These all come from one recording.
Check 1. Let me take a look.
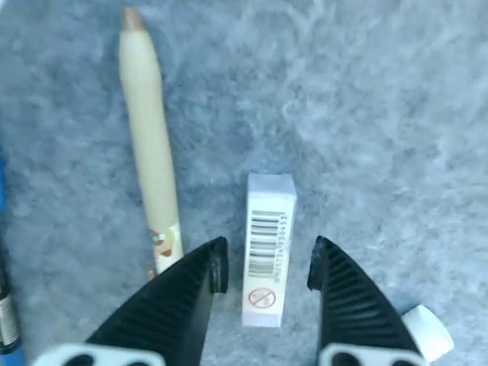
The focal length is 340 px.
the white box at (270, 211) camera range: 111 millimetres.
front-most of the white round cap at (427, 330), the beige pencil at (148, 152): The beige pencil.
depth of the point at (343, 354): 74 millimetres.
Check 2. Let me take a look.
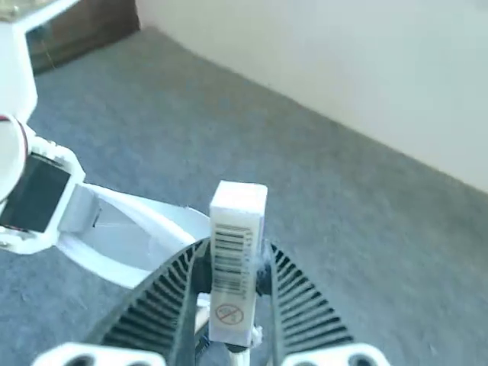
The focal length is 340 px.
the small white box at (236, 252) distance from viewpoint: 113 millimetres.
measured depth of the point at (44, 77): 607 millimetres.
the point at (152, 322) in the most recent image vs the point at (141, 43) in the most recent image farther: The point at (141, 43) in the most recent image.
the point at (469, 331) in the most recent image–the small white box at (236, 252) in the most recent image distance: 344 millimetres.
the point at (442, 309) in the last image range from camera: 357 millimetres.
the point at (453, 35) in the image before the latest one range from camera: 102 millimetres.
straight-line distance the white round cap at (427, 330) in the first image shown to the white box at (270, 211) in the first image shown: 89 millimetres.
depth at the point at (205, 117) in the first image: 113 millimetres.
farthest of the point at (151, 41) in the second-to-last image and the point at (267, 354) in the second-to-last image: The point at (267, 354) in the second-to-last image.
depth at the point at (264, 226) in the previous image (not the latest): 113 millimetres.
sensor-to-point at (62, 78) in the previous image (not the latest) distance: 107 millimetres.
